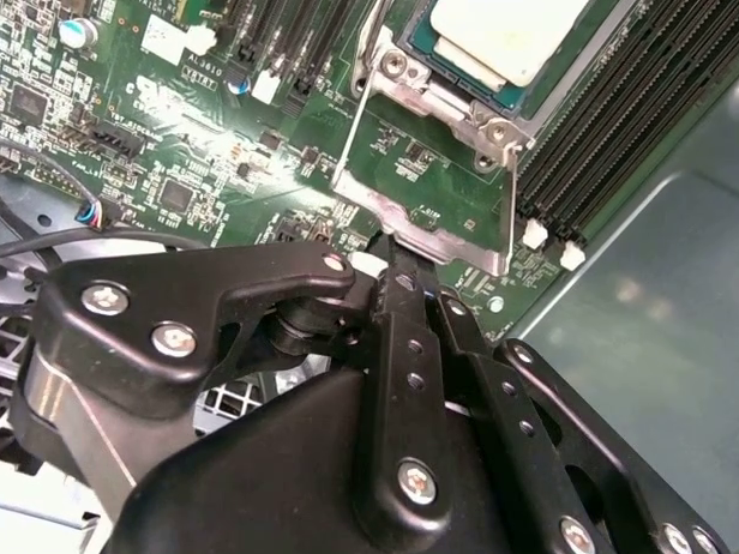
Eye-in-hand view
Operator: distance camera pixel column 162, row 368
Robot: 0.064 m
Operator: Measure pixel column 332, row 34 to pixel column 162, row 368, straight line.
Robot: 0.137 m
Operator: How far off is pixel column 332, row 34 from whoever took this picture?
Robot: 0.161 m
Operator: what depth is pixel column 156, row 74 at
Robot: 0.167 m
